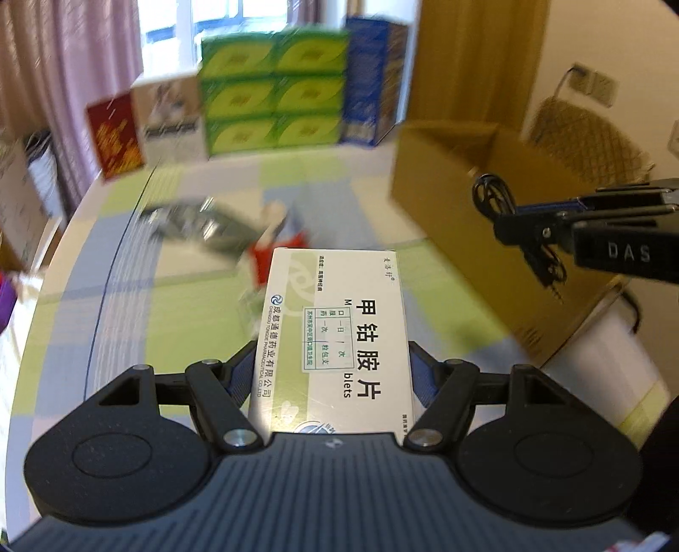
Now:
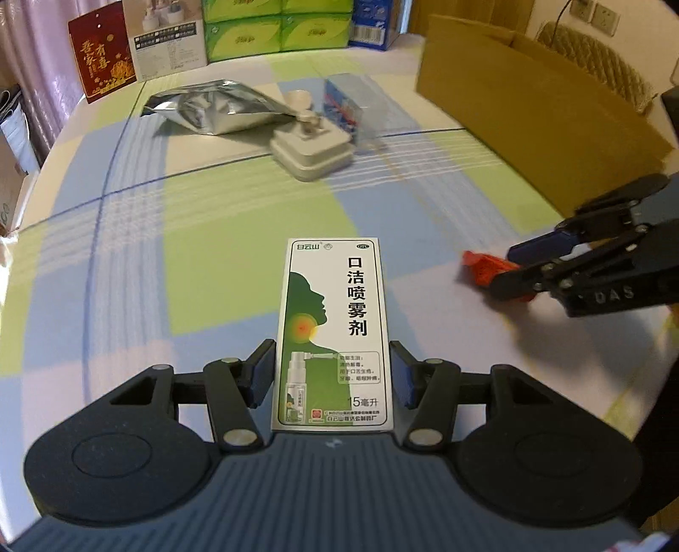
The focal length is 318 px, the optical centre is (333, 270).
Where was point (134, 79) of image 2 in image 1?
[144, 165]
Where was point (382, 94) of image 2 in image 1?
[355, 204]
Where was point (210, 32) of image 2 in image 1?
[210, 128]
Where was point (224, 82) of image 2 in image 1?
[205, 200]
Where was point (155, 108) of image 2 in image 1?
[151, 215]
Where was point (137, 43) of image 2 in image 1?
[146, 133]
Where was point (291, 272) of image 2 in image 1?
hidden
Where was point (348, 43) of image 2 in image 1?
[339, 140]
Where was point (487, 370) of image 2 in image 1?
hidden
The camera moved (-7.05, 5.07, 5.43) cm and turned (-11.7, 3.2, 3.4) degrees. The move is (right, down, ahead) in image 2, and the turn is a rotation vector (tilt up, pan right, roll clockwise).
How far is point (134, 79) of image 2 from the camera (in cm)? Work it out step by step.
Same point in image 1: (144, 165)
Lens distortion: too large to triangulate
Depth by eye ~ 40.8 cm
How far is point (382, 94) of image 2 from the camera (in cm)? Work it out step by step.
Same point in image 1: (355, 204)
Lens distortion: too large to triangulate
Depth by eye ~ 39.3 cm
